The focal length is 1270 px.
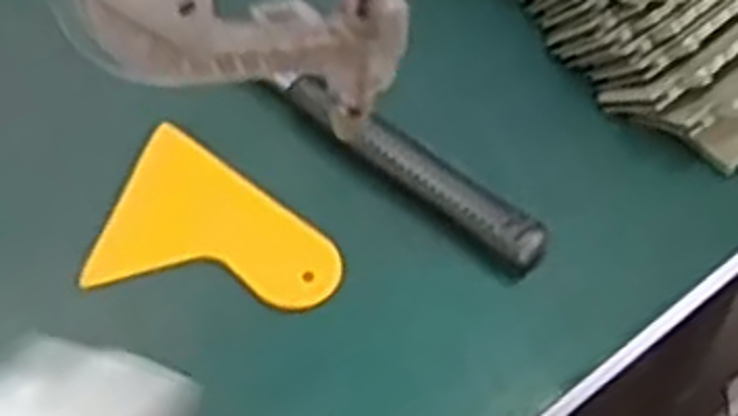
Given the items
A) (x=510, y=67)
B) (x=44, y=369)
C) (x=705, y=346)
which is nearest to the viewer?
(x=44, y=369)

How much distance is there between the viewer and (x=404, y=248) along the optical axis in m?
0.54

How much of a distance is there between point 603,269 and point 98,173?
0.22m

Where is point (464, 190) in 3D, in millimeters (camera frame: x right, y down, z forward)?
(41, -7, 537)

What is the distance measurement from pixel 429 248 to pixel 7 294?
0.17 meters

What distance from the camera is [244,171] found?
55.6cm

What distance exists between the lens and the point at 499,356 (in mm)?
510

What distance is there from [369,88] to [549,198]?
22.7 centimetres

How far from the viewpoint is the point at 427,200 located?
53.8 centimetres

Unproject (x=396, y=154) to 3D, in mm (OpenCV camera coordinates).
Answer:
(12, -23, 543)

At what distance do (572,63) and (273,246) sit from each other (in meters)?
0.17

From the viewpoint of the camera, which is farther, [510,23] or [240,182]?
[510,23]

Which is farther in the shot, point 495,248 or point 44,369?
point 495,248

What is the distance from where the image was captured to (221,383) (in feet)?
1.60

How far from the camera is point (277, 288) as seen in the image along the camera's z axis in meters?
0.52

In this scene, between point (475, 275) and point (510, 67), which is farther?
point (510, 67)

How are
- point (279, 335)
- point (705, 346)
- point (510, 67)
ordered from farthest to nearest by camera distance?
point (705, 346) > point (510, 67) > point (279, 335)

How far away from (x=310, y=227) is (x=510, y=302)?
3.55 inches

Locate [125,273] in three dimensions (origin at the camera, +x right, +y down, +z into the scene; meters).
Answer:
(-0.099, 0.027, 0.524)

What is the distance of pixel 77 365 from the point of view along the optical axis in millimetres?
456

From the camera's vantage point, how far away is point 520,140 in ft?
1.83

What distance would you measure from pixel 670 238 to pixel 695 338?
755mm

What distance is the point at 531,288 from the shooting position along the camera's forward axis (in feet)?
1.72
